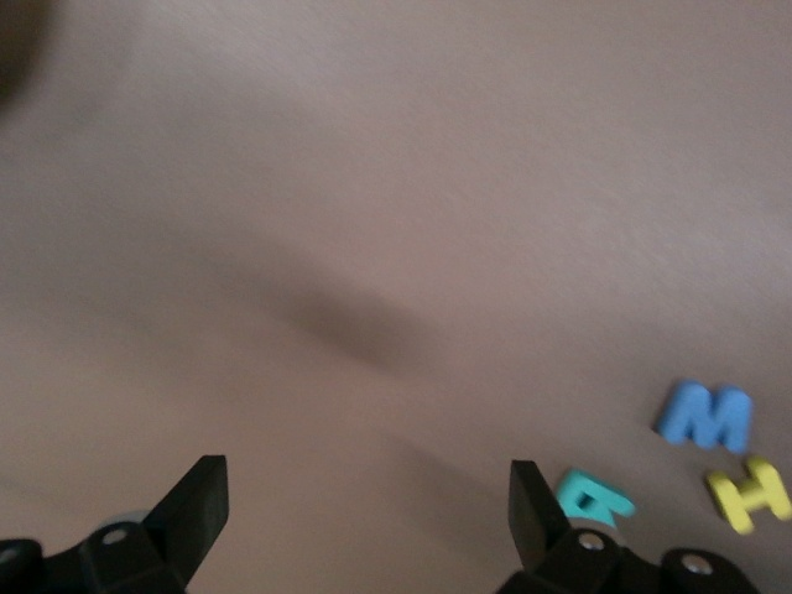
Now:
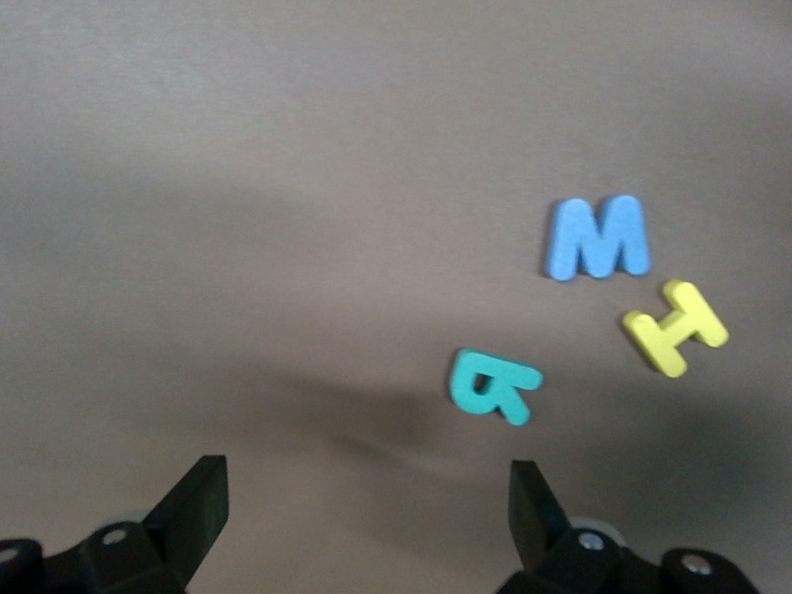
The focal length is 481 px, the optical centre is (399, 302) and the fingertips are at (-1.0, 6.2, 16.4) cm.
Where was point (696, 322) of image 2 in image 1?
[770, 498]
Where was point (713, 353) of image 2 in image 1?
[778, 525]
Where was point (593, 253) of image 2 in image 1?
[700, 427]
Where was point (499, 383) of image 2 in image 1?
[598, 504]
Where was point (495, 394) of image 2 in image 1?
[594, 511]
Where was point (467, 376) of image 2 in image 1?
[574, 492]
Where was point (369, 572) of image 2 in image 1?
out of view
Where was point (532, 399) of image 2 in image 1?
[622, 522]
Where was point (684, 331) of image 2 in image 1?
[759, 502]
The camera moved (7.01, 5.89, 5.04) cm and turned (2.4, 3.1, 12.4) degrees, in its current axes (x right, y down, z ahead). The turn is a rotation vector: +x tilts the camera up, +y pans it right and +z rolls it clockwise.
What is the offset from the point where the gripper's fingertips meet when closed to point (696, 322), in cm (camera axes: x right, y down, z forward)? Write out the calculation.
Match in image 1: (770, 498)
Lens distortion: small
With the camera's turn undone = (770, 498) rotated by (-2.4, -3.1, -12.4) degrees = (769, 433)
Disparity in y = 433 - 322 = 111 px
Pixels from centre = 433 - 302 = 131 px
Depth = (focal length * move down - pixels from centre * move ahead) / disparity = (481 * 5.89 - 131 * 5.04) / 111 = (2833.09 - 660.24) / 111 = 2172.85 / 111 = 19.6 cm
Right of the camera = (x - centre x) * depth / focal length = (696 - 399) * 19.6 / 481 = 12.1 cm
Down from the camera = (y - centre y) * depth / focal length = (322 - 302) * 19.6 / 481 = 0.8 cm
From the fingertips = (right, down, depth) - fingertips = (12.1, 0.8, 19.6) - (-1.0, 6.2, 16.4) = (13.1, -5.4, 3.2) cm
Between the fingers? no
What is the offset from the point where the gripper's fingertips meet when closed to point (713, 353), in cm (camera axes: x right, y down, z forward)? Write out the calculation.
Match in image 1: (778, 525)
Lens distortion: small
With the camera's turn undone = (778, 525) rotated by (-2.4, -3.1, -12.4) degrees = (783, 457)
Disparity in y = 457 - 353 = 104 px
Pixels from centre = 457 - 302 = 155 px
Depth = (focal length * move down - pixels from centre * move ahead) / disparity = (481 * 5.89 - 155 * 5.04) / 104 = (2833.09 - 781.2) / 104 = 2051.89 / 104 = 19.7 cm
Right of the camera = (x - centre x) * depth / focal length = (713 - 399) * 19.7 / 481 = 12.9 cm
Down from the camera = (y - centre y) * depth / focal length = (353 - 302) * 19.7 / 481 = 2.1 cm
From the fingertips = (right, down, depth) - fingertips = (12.9, 2.1, 19.7) - (-1.0, 6.2, 16.4) = (13.9, -4.1, 3.3) cm
Between the fingers? no
